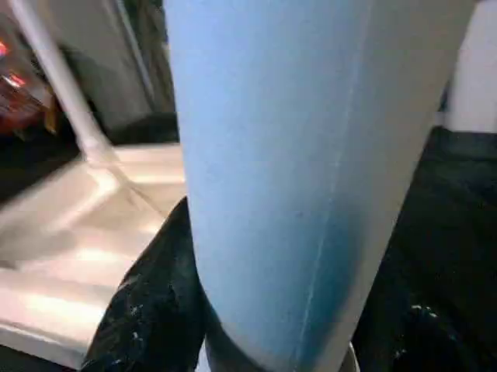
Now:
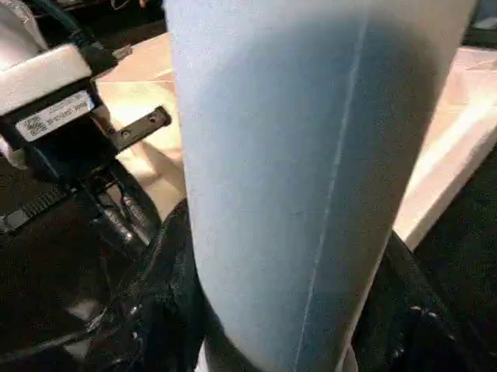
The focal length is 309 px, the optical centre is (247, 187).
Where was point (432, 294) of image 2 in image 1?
on the gripper
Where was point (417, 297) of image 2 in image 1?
on the gripper
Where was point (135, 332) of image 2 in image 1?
on the gripper
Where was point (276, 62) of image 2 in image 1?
out of view
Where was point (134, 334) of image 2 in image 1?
on the gripper
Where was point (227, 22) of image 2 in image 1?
out of view
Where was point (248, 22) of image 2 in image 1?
out of view
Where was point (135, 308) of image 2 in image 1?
on the gripper
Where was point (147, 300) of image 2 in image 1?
on the gripper
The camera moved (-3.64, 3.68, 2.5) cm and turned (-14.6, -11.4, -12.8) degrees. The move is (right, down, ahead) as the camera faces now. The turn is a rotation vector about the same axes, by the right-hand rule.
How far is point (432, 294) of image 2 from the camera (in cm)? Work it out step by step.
Match in image 1: it moves with the camera, so can't triangulate
Estimated depth ≈ 6.1 cm
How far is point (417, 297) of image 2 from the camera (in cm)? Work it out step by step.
Match in image 1: it moves with the camera, so can't triangulate
Estimated depth ≈ 6.1 cm
